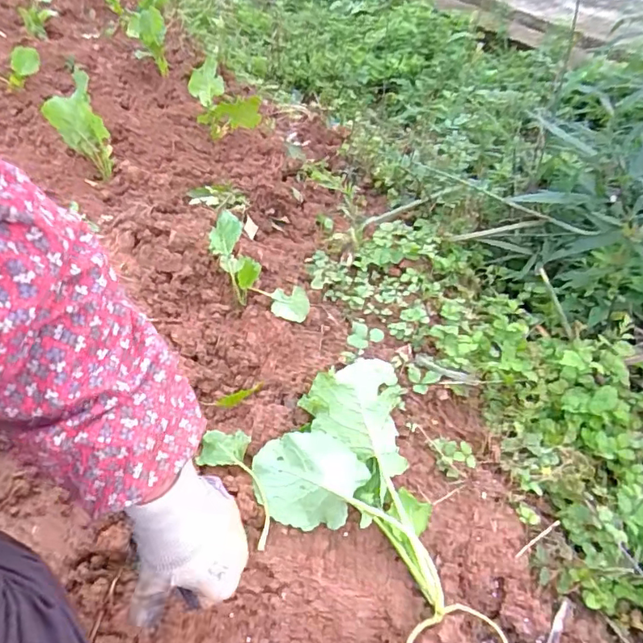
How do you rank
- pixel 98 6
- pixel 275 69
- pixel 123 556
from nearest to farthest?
1. pixel 123 556
2. pixel 98 6
3. pixel 275 69

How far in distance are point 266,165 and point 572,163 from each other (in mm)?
630

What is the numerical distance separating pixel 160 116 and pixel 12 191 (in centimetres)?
110.3

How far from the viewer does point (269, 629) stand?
1.608 feet

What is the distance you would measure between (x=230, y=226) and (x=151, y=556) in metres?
0.46

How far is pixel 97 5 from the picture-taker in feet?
6.61

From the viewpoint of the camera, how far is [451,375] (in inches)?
27.25

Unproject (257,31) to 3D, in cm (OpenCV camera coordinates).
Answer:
(-30.2, -136.7, 249.5)

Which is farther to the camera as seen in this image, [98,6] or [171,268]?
[98,6]

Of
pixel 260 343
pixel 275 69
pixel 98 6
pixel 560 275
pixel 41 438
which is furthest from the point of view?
pixel 275 69

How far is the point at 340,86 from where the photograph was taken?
250.2 cm

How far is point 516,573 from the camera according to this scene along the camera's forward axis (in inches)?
21.17

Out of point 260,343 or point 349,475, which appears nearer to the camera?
point 349,475

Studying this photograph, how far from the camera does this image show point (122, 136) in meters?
1.07

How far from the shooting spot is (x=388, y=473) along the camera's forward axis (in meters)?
0.52

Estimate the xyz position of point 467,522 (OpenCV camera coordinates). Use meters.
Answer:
(0.149, 0.205, 0.543)

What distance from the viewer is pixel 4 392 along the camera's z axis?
31.0 cm

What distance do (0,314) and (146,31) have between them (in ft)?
4.55

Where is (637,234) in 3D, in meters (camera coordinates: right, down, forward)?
(0.479, -0.131, 0.806)

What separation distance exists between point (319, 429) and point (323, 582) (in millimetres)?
139

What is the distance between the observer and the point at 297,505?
50.3 cm

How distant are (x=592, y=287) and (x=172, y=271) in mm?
673

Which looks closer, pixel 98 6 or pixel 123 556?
pixel 123 556
